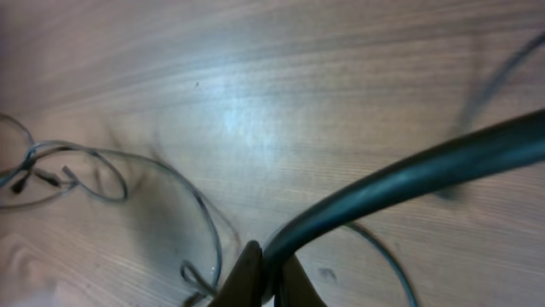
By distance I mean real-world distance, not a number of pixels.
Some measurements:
the point at 540,235 ↔ the point at 157,226 distance	42 centimeters
camera range to the point at 425,131	23 centimeters
range to the point at 182,58	37 centimeters
the point at 182,58 to the point at 425,131 dist	30 centimeters
the point at 368,78 camera range	25 centimeters
